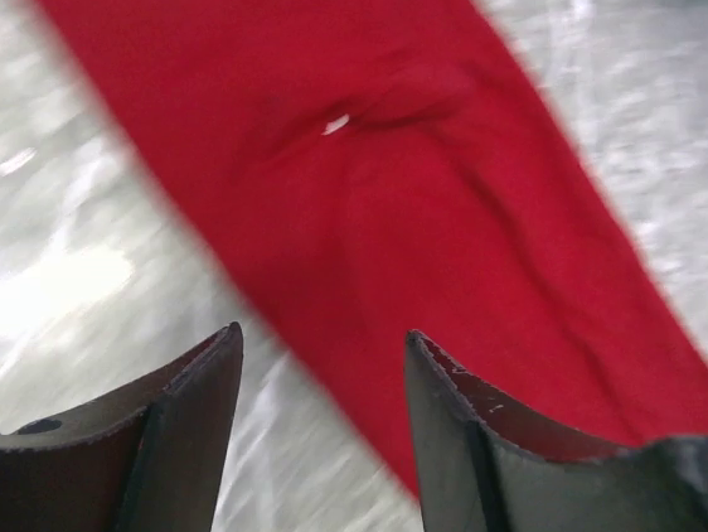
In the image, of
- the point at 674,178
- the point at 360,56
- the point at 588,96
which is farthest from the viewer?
the point at 674,178

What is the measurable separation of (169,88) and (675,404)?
0.44 meters

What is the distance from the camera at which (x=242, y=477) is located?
0.27 meters

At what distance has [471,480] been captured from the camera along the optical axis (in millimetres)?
71

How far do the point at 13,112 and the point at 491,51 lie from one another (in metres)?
0.29

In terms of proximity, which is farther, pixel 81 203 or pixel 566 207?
pixel 566 207

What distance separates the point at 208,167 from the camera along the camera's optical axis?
265 mm

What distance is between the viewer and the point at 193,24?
26.7 centimetres

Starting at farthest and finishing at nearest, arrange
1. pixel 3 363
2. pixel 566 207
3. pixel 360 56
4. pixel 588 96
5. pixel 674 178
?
pixel 674 178 > pixel 588 96 > pixel 566 207 > pixel 360 56 > pixel 3 363

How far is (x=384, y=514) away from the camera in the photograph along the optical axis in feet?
1.00

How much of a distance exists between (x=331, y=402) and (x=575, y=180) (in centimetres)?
23.4

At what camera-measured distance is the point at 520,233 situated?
0.34 m

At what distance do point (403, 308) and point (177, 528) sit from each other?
0.23 meters

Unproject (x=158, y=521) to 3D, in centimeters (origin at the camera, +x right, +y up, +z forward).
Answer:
(-3.3, -4.4, 8.1)

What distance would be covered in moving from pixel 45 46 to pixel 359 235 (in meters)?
0.19

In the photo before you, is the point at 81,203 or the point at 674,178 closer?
the point at 81,203

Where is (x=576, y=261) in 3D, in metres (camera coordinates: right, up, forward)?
(0.164, 0.003, 0.367)

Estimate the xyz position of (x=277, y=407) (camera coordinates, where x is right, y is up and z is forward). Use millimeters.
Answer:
(-44, -83, 283)

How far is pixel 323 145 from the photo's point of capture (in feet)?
0.94

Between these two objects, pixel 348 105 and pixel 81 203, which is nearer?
pixel 81 203

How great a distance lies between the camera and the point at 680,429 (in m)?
0.41

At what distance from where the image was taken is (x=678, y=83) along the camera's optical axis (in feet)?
1.42

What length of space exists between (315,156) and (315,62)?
0.179 ft
